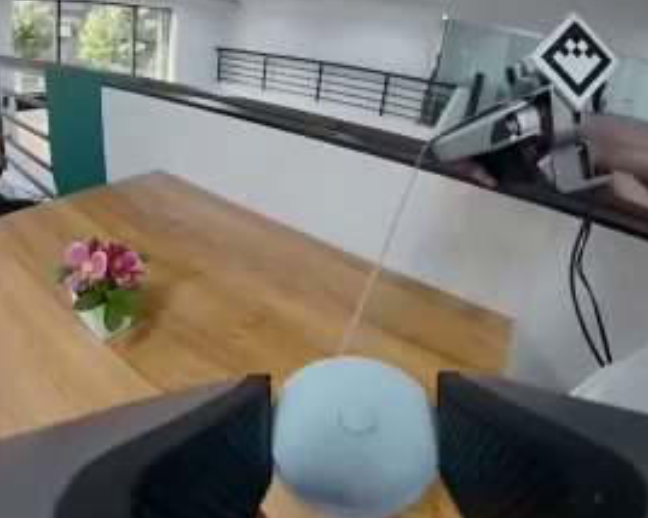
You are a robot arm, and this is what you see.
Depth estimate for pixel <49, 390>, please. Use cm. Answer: 39.5 centimetres
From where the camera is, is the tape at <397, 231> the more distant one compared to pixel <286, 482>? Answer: yes
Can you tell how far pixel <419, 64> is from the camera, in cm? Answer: 540.3 centimetres
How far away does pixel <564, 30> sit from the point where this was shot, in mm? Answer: 239 millimetres
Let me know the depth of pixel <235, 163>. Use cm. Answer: 85.0 centimetres
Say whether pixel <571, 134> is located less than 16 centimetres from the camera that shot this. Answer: no
